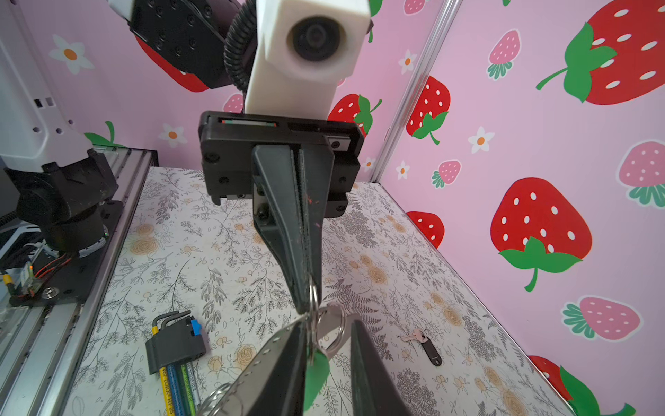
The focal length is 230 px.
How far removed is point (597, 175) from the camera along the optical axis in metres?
0.42

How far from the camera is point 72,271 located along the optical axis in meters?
0.34

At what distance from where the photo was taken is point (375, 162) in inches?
36.23

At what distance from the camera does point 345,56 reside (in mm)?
90

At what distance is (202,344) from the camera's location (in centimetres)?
30.5

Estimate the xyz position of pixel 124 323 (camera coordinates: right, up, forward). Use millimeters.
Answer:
(-276, -154, 314)

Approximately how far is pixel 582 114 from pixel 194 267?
762mm

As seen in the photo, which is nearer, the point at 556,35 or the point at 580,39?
the point at 580,39

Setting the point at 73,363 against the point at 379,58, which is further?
the point at 379,58

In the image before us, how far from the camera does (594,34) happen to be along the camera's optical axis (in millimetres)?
429

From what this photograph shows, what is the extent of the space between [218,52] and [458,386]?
533 mm

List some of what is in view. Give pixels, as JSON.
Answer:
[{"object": "green-tagged key", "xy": [317, 367]}]

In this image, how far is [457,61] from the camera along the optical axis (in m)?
0.67

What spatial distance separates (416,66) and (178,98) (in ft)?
2.30

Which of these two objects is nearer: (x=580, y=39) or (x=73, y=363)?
(x=73, y=363)

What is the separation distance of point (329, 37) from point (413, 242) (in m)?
0.65

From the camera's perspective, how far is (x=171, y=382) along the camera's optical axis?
26.9 centimetres

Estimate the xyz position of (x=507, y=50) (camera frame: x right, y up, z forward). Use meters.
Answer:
(0.427, 0.339, 0.553)
